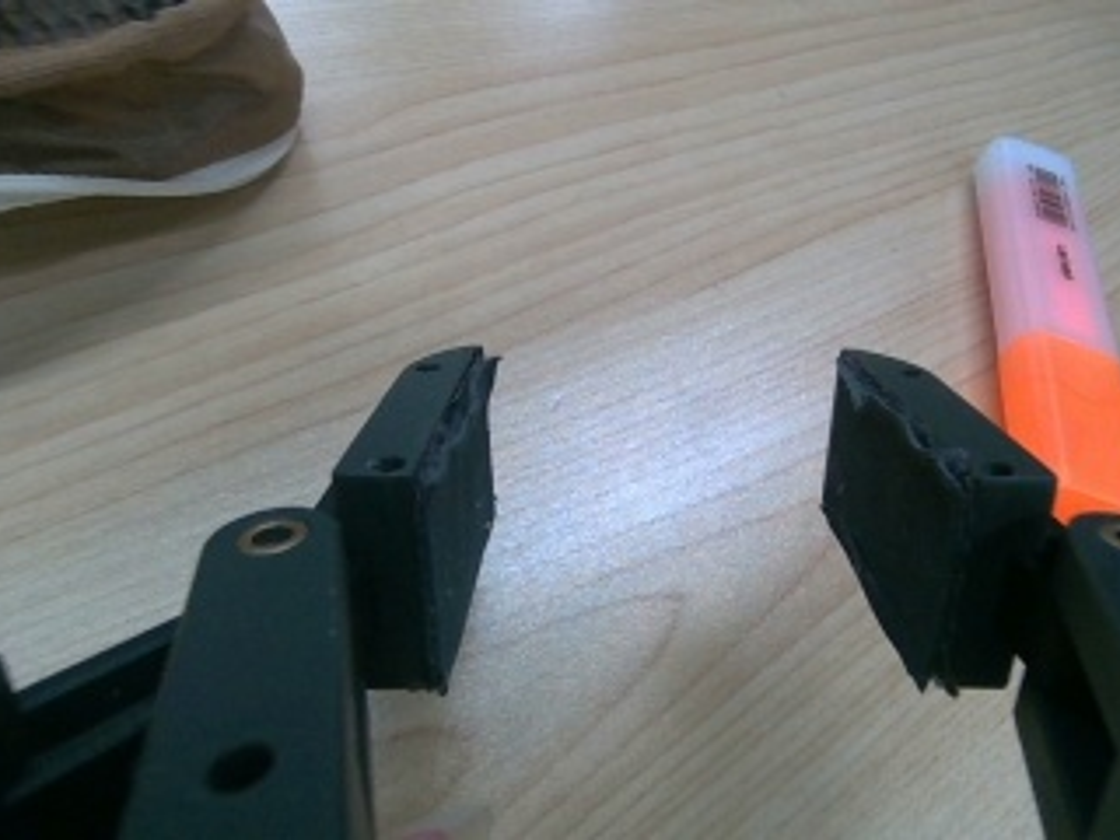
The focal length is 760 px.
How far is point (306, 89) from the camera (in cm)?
17.2
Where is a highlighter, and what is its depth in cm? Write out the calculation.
Location: (1062, 376)
Edge pixels: (1000, 346), (1106, 320)
Apparent span = √((1106 - 1000)² + (346 - 320)²) = 109 px
Actual span ≈ 2.4 cm
Distance from the camera = focal length × actual span / apparent span = 760 × 2.4 / 109 = 16.7 cm
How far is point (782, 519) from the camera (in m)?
0.137
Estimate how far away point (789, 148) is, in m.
0.203
